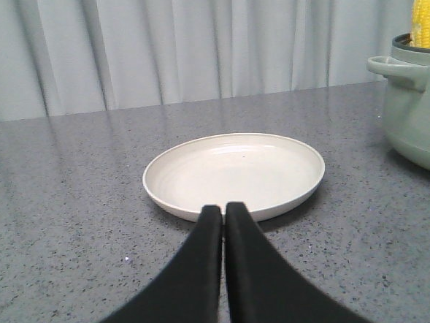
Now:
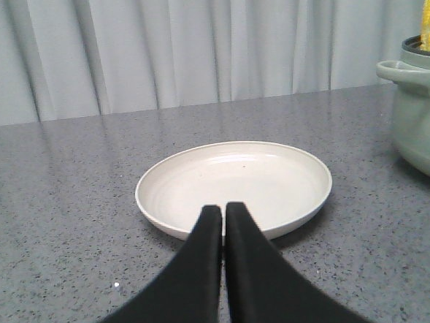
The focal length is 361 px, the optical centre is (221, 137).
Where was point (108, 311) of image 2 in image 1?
[120, 281]
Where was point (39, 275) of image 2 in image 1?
[55, 251]
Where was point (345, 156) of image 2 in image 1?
[340, 147]
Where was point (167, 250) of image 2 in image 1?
[173, 229]
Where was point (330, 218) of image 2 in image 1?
[323, 202]
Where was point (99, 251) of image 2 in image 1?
[110, 231]
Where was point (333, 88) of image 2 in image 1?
[330, 84]
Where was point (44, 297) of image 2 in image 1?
[61, 269]
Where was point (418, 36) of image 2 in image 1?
[408, 34]
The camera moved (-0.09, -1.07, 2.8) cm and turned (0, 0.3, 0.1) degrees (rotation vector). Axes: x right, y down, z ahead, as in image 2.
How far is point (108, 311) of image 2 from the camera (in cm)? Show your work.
Match in image 1: (120, 281)
Lens distortion: small
Without the rotation = (120, 281) rotated by (0, -0.3, -0.1) degrees = (118, 281)
Disparity in y = 281 - 311 = -30 px
Pixels from centre = 281 - 137 = 144 px
Depth = (focal length * move down - pixels from centre * move ahead) / disparity = (361 * (-1.07) - 144 * 2.8) / (-30) = (-386.27 - 403.2) / (-30) = -789.47 / (-30) = 26.3 cm
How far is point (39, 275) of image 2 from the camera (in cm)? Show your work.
Match in image 1: (55, 251)
Lens distortion: small
Without the rotation = (55, 251) rotated by (0, -0.3, -0.1) degrees = (53, 252)
Disparity in y = 252 - 275 = -23 px
Pixels from centre = 252 - 137 = 115 px
Depth = (focal length * move down - pixels from centre * move ahead) / disparity = (361 * (-1.07) - 115 * 2.8) / (-23) = (-386.27 - 322) / (-23) = -708.27 / (-23) = 30.8 cm
